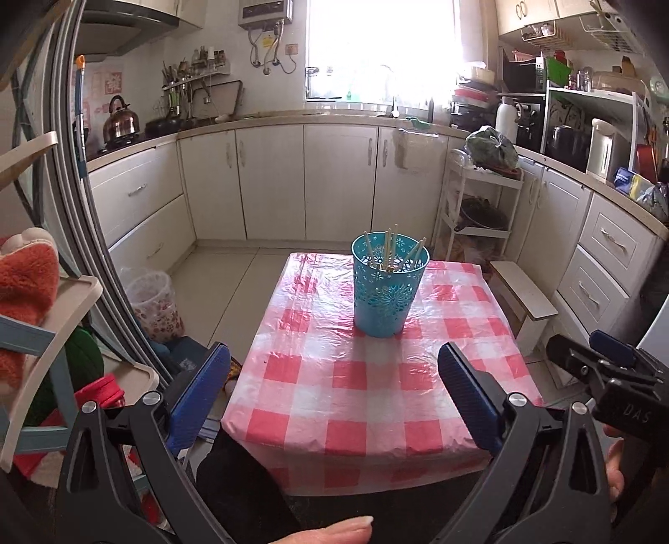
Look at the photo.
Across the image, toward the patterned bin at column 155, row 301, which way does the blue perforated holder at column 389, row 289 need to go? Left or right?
Left.
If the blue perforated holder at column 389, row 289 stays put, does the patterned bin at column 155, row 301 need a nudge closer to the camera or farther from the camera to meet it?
Closer.
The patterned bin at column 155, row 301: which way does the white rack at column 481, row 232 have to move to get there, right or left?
Left.
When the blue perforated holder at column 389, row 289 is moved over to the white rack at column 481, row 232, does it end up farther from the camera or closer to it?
Farther.
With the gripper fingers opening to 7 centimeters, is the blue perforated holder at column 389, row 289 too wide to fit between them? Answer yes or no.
Yes.
